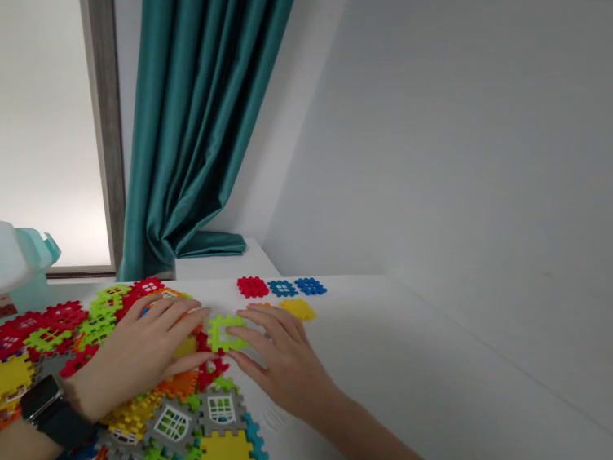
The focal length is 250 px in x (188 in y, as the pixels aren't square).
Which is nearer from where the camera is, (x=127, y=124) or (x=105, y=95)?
(x=105, y=95)

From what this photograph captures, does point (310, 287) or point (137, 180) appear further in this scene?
point (137, 180)

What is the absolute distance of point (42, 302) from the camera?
1.012 ft

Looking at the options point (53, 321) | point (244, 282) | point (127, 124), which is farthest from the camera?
point (127, 124)

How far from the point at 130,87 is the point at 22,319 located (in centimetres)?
86.3

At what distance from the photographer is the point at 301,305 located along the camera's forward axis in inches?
20.79

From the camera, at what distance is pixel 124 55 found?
566 millimetres

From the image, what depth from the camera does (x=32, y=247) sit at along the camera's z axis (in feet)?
0.959

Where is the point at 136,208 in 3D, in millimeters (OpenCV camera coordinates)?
(-580, -95, 765)

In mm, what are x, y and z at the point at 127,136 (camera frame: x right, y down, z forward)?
(-591, -435, 713)

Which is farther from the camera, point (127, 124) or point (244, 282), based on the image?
point (127, 124)

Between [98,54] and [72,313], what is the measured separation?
897 mm

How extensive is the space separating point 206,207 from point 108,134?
19.81 inches

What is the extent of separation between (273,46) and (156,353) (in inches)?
35.75

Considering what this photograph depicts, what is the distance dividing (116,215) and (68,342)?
812 mm

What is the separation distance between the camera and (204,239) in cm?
114.4

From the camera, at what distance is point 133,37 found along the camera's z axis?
1.835 ft

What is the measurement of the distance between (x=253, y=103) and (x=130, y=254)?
85.4cm

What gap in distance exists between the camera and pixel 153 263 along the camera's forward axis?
1052 millimetres

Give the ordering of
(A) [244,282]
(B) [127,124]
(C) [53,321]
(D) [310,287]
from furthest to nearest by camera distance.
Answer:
(B) [127,124] > (D) [310,287] > (A) [244,282] > (C) [53,321]

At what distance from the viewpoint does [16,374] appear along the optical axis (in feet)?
0.727

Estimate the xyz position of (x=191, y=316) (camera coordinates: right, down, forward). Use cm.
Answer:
(-12.6, 13.4, 27.9)

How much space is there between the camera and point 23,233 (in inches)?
12.20
